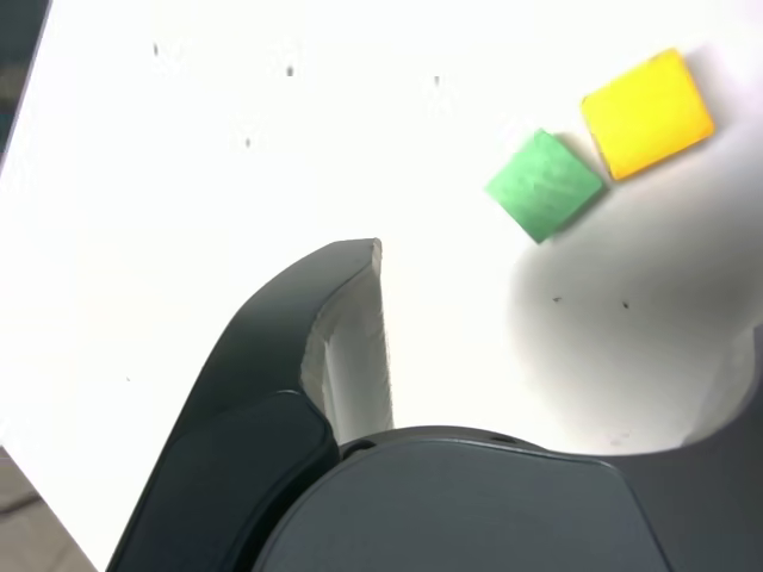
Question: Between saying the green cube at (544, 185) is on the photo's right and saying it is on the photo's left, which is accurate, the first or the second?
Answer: the first

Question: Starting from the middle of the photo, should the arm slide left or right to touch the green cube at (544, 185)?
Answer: right

